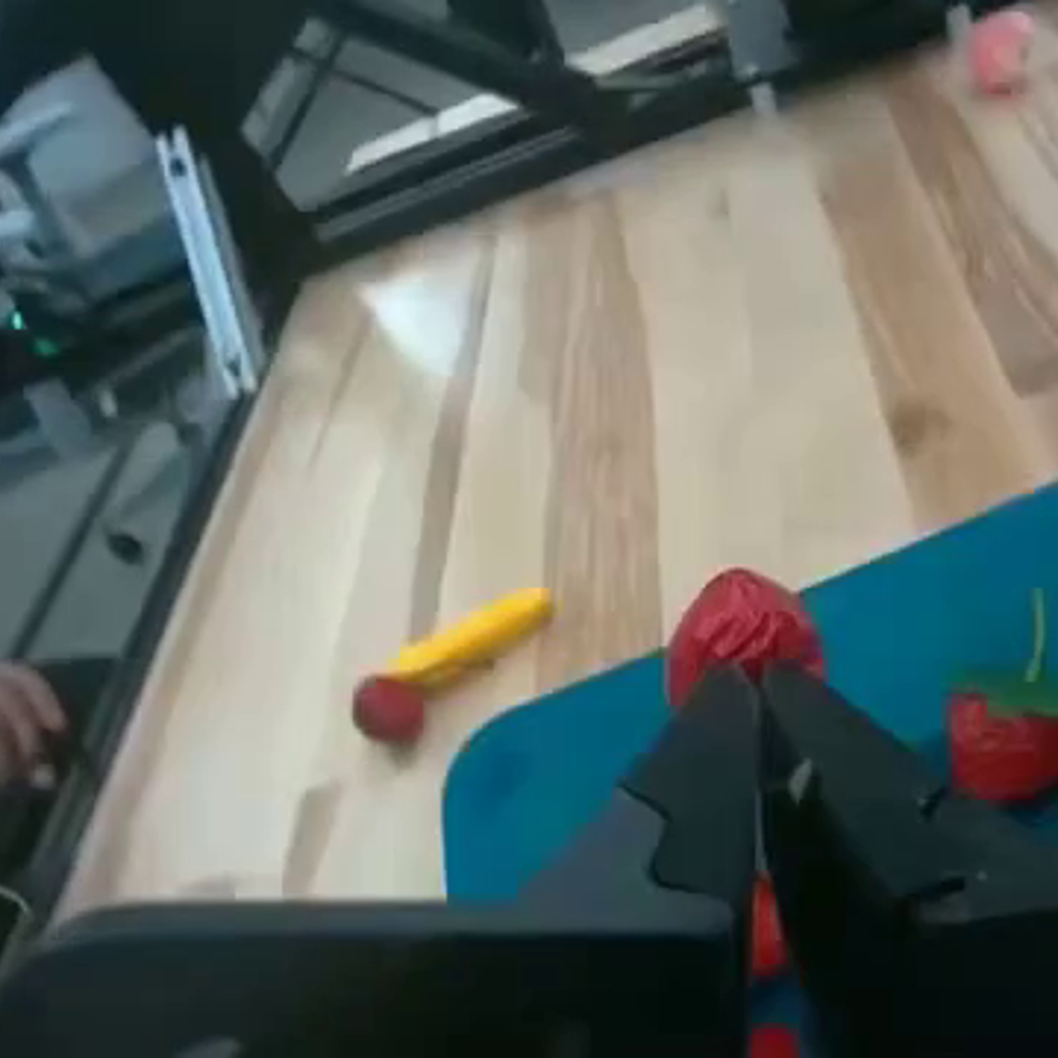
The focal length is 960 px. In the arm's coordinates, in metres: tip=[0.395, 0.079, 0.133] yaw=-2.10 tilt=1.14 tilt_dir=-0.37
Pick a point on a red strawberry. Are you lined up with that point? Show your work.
Red strawberry: pixel (1015, 750)
Spot straight below the gripper: (930, 1048)
Gap right in the image: about 0.033 m
Gap up in the image: about 0.054 m
Image right, in the arm's axes = (cos(yaw), sin(yaw)) = (cos(-2.10), sin(-2.10)) = (-0.505, -0.863)
Image up, in the arm's axes = (-sin(yaw), cos(yaw)) = (0.863, -0.505)
Move = gap right * image right + gap up * image up = 0.033 * (-0.505, -0.863) + 0.054 * (0.863, -0.505) = (0.030, -0.056) m
Goal = tip + move = (0.395, 0.079) + (0.030, -0.056) = (0.425, 0.023) m
Distance to move = sqrt(0.030^2 + (-0.056)^2) = 0.064 m
Lined up (within 0.02 m)? 0.064 >= 0.02, so no
